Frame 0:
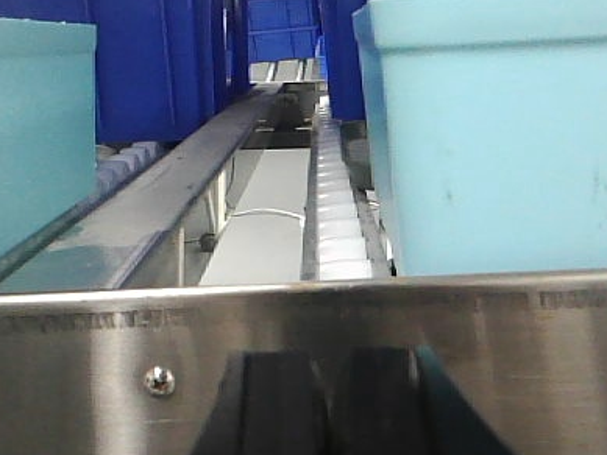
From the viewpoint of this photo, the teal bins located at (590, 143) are 26.9 centimeters away.
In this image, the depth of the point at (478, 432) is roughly 9.0 centimeters.
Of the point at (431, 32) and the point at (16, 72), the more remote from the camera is the point at (16, 72).
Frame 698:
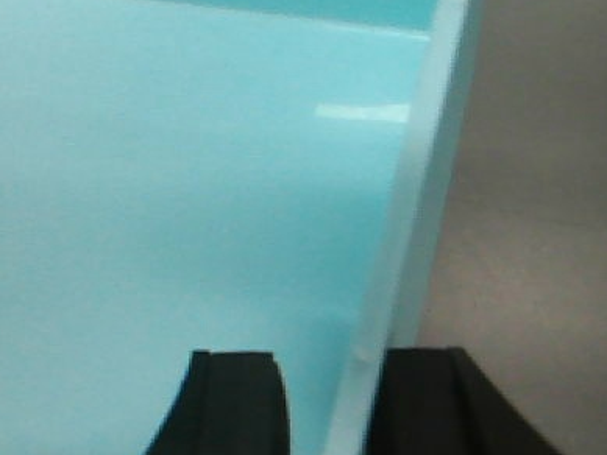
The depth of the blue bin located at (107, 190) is 21.3 centimeters.
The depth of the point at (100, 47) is 22.4 centimeters.
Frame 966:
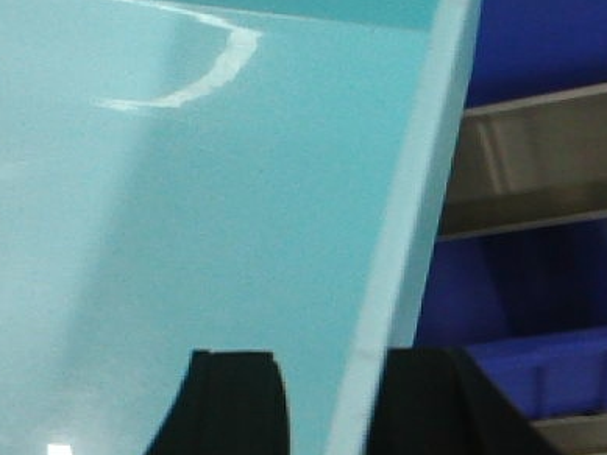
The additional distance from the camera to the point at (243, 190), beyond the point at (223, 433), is 13.2 centimeters.
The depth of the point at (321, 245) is 21.8 centimeters.
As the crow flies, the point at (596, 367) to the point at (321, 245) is 69.7 centimeters.
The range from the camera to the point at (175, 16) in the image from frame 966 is 22.8 centimeters.
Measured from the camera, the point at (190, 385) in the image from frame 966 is 9.9 centimeters away.
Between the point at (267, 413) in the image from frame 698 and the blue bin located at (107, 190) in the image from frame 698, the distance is 13.2 centimeters.
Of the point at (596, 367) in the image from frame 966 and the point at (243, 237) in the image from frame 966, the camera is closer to the point at (243, 237) in the image from frame 966.
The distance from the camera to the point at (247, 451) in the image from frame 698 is 8.9 centimeters.
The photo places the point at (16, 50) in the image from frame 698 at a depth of 22.6 centimeters.
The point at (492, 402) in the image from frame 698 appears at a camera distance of 9.7 centimeters.
